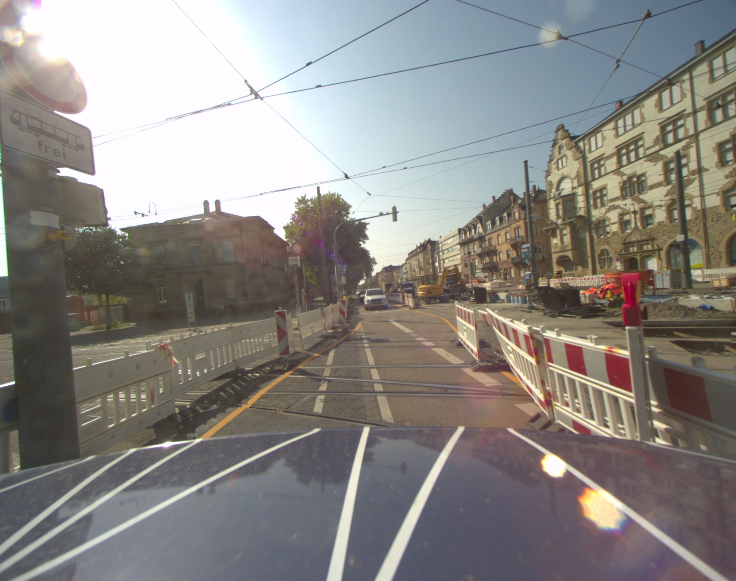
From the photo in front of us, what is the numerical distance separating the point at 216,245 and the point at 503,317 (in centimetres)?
2817

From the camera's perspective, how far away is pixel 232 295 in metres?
29.8

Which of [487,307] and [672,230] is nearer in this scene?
[487,307]

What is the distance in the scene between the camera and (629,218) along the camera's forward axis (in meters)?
30.1

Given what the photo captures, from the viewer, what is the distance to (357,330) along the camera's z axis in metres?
12.1

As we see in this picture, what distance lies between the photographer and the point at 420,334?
36.9ft

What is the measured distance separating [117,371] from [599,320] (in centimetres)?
1304

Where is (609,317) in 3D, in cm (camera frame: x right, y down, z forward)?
(941, 106, 1097)

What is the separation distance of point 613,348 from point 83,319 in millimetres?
38855

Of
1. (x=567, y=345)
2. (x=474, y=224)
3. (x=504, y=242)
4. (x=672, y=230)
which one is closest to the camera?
(x=567, y=345)

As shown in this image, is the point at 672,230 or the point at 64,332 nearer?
the point at 64,332

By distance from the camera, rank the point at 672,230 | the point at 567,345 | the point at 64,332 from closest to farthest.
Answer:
1. the point at 567,345
2. the point at 64,332
3. the point at 672,230

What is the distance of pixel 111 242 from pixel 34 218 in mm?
27857

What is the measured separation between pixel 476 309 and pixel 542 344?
11.8 m

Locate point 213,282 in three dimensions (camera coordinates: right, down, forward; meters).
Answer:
(-16.31, -0.89, 29.35)

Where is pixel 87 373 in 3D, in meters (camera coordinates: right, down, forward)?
(-8.13, 2.40, 8.08)

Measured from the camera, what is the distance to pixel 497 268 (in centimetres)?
5799

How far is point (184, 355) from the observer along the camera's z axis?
4.72 meters

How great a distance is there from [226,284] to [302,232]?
13.3 meters

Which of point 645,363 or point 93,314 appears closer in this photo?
point 645,363

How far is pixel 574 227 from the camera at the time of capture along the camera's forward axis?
120ft

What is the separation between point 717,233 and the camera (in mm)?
23087

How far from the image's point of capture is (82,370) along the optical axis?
862 centimetres
